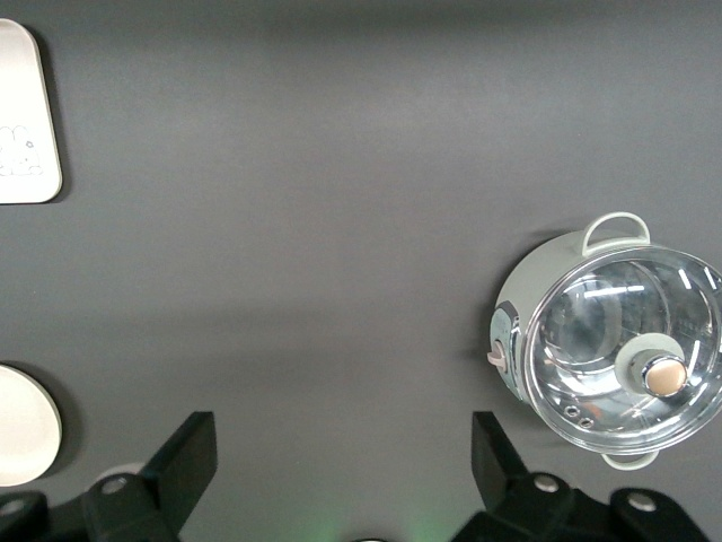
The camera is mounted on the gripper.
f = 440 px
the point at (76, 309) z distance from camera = 618 millimetres
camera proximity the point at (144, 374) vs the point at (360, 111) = the point at (360, 111)
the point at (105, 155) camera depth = 571 millimetres
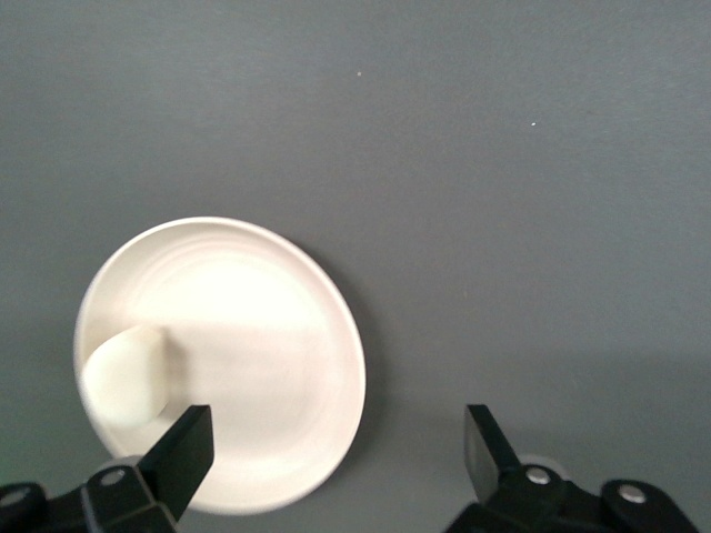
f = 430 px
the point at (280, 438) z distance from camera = 285 millimetres
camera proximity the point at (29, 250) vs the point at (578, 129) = the point at (578, 129)
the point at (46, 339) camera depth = 316 millimetres
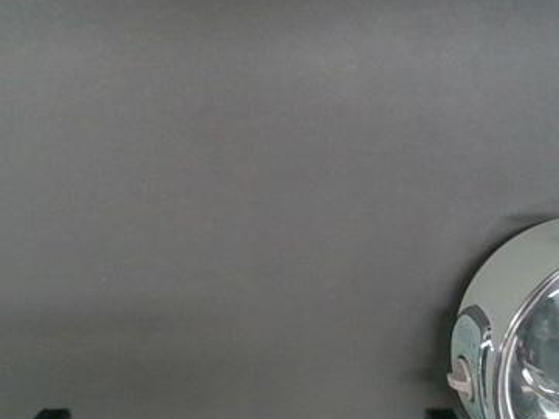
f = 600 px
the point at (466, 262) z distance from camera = 615 millimetres
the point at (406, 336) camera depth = 625 millimetres
